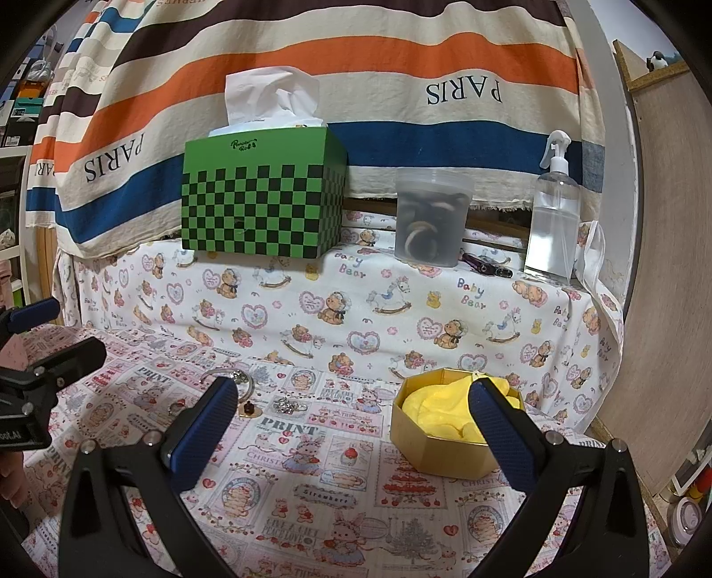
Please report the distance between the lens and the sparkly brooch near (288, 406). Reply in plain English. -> 25.5 cm.
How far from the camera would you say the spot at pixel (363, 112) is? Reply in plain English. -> It's about 30.4 cm away.
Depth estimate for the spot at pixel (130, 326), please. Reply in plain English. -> I'd estimate 35.1 cm.
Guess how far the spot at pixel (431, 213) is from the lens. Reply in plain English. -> Roughly 27.1 cm.
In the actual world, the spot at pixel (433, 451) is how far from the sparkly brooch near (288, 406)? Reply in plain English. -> approx 14.9 cm
